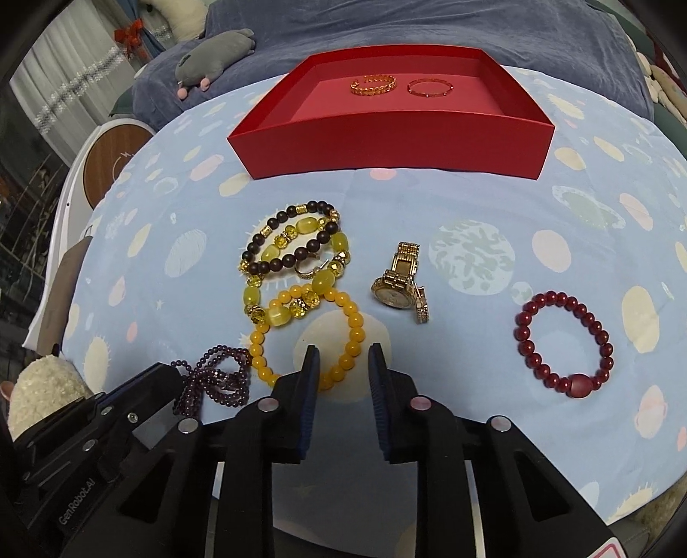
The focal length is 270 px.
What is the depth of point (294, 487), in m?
0.102
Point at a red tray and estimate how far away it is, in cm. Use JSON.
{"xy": [308, 125], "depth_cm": 15.5}
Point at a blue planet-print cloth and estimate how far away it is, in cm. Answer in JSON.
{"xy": [156, 295], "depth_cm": 18.1}
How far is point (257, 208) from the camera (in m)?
0.194
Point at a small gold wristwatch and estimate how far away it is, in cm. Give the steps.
Pixel: (394, 289)
Endpoints: (371, 288), (414, 282)
Size in pixels = √((414 − 371)² + (288 − 282)²) = 43 px
True size ≈ 2.1 cm
Distance = focal length × true size ÷ size in pixels = 270 × 2.1 ÷ 43 = 13.2 cm
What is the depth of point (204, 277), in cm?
17.5
